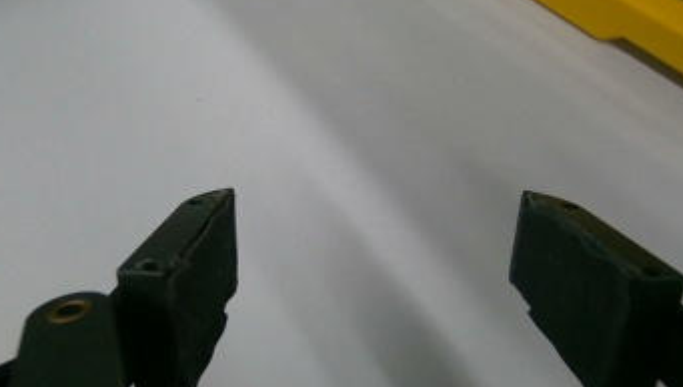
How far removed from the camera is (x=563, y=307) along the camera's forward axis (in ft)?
0.277

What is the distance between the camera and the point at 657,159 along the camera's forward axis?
0.546 ft

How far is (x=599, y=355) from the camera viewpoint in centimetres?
7.5

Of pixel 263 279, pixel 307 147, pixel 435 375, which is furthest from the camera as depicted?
pixel 307 147

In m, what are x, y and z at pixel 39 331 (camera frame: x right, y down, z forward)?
(-0.042, 0.019, 0.060)

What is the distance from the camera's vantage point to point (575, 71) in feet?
0.613

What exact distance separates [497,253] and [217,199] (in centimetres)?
10.7

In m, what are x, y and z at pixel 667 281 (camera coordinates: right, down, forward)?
(0.050, 0.014, 0.068)

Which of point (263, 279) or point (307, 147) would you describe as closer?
point (263, 279)

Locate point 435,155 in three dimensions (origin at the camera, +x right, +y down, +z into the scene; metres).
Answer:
(0.038, -0.016, 0.177)

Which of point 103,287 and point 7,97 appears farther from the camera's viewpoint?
point 7,97

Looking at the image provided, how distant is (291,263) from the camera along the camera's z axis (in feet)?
0.548

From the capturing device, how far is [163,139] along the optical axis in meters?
0.202

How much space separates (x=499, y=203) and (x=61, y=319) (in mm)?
145

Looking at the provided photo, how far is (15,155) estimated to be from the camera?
212mm

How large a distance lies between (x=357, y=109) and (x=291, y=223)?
5.9 cm

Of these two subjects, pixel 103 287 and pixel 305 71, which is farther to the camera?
pixel 305 71

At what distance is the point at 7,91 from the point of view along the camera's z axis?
0.232 m

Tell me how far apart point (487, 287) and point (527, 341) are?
21 millimetres

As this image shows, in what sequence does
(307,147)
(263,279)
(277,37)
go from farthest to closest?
(277,37), (307,147), (263,279)

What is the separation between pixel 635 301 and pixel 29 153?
24.9cm

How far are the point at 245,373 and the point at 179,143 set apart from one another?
0.107 metres

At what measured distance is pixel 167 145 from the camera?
200mm
